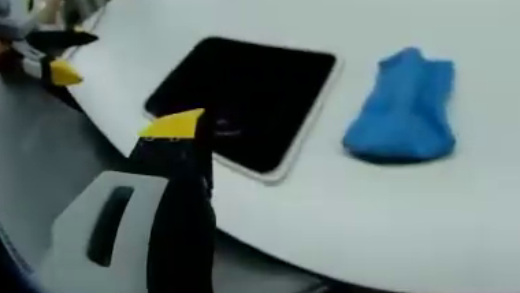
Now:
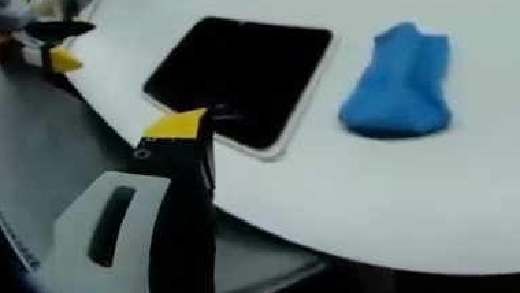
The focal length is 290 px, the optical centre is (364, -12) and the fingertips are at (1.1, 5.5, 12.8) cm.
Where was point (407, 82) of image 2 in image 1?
[412, 107]
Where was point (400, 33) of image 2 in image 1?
[405, 58]
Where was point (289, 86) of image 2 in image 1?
[292, 110]
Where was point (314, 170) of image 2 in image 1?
[316, 195]
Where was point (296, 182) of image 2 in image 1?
[299, 206]
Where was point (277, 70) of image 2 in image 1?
[280, 93]
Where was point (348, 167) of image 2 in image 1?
[351, 192]
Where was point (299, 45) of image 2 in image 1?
[302, 68]
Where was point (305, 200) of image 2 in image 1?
[308, 224]
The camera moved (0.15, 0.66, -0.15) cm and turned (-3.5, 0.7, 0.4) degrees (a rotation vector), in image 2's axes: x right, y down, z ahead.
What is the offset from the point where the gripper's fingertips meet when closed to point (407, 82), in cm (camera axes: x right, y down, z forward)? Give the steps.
Match in image 1: (412, 107)
Lens distortion: small
Without the rotation = (412, 107) rotated by (3.5, -0.7, -0.4) degrees = (408, 86)
Shift in y = 86 - 82 = 4 px, too small to triangulate
Depth by eye: about 22.0 cm
Right of the camera: about 3.5 cm
Down from the camera: about 7.5 cm
Offset = (right, down, depth) - fingertips = (3.5, 7.5, 22.0) - (1.1, 5.5, 12.8) = (2.4, 2.0, 9.2) cm
Between the fingers? no
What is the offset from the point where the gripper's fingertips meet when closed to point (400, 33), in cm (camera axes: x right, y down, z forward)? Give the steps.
Match in image 1: (405, 58)
Lens distortion: small
Without the rotation = (405, 58) rotated by (3.5, -0.7, -0.4) degrees = (401, 39)
Shift in y = 39 - 33 = 6 px, too small to triangulate
Depth by eye: about 26.8 cm
Right of the camera = (x - centre x) * depth / focal length = (400 - 364) * 26.8 / 290 = 3.3 cm
Down from the camera = (y - centre y) * depth / focal length = (33 - (-12)) * 26.8 / 290 = 4.2 cm
Offset = (right, down, depth) - fingertips = (3.3, 4.2, 26.8) - (1.1, 5.5, 12.8) = (2.2, -1.3, 14.0) cm
Between the fingers? no
